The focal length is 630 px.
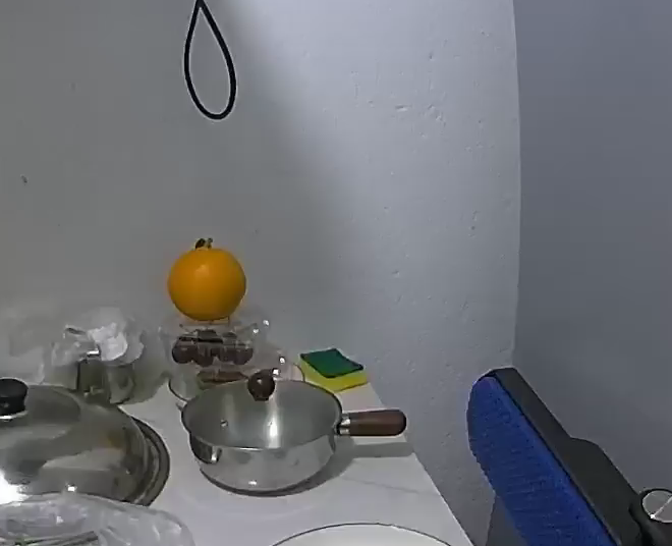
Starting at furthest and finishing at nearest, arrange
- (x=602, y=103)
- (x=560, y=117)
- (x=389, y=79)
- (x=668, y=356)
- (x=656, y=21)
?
(x=389, y=79), (x=560, y=117), (x=602, y=103), (x=668, y=356), (x=656, y=21)

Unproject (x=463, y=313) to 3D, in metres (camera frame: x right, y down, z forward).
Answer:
(0.203, 0.066, 0.982)

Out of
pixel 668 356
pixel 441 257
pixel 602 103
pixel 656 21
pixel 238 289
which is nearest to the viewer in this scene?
pixel 656 21

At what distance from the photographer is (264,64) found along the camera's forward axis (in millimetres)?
832

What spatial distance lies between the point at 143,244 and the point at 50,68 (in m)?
0.28

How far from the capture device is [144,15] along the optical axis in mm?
780

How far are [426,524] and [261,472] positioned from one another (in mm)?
169

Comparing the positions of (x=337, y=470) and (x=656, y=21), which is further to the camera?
(x=337, y=470)

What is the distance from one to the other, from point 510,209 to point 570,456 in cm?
90.5

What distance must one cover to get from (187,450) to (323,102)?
501mm

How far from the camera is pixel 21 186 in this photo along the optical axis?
0.80 m

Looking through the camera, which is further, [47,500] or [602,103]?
[602,103]

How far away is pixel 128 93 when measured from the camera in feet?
2.63

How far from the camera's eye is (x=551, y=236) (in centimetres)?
67.4

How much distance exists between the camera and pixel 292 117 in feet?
2.81

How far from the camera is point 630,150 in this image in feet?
1.73

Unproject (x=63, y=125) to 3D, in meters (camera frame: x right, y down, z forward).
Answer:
(-0.375, -0.201, 0.791)

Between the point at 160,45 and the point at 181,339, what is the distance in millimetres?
401

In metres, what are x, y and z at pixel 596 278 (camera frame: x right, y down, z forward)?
(0.266, 0.012, 0.600)

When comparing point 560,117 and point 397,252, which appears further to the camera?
point 397,252

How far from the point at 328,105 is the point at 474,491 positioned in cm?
71.5

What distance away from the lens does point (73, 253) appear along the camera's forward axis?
2.739 feet

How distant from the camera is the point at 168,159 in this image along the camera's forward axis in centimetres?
83.4
